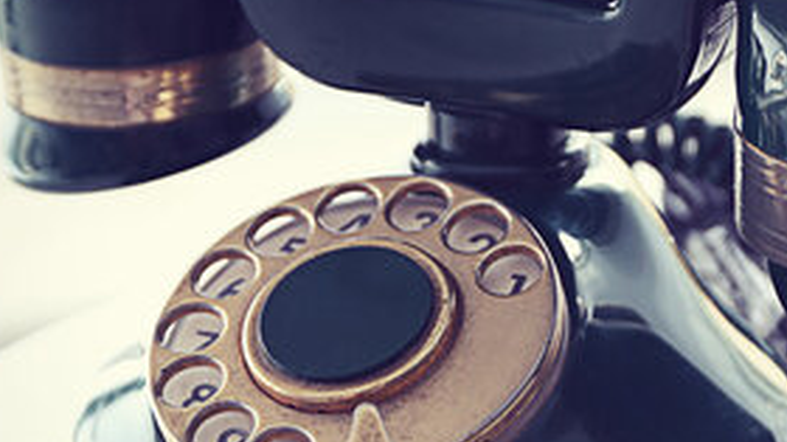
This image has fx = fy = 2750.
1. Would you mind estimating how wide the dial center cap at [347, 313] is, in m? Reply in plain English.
0.036 m wide.
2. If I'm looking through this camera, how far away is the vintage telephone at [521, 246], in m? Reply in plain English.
Roughly 0.557 m from the viewpoint.
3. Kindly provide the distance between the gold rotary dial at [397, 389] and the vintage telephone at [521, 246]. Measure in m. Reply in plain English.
Around 0.044 m, point to point.
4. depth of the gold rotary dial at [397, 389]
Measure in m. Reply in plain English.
It's about 0.533 m away.
